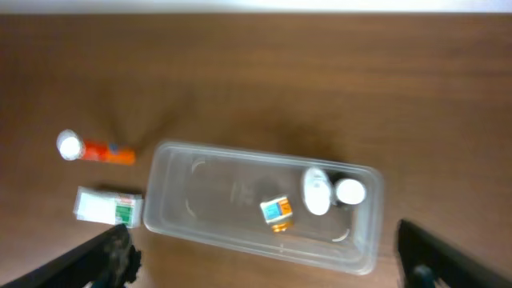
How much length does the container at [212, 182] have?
approx. 32.4cm

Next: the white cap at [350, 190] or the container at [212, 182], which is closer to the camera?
the white cap

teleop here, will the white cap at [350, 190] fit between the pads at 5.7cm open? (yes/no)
yes

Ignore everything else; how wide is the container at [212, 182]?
approx. 17.0cm

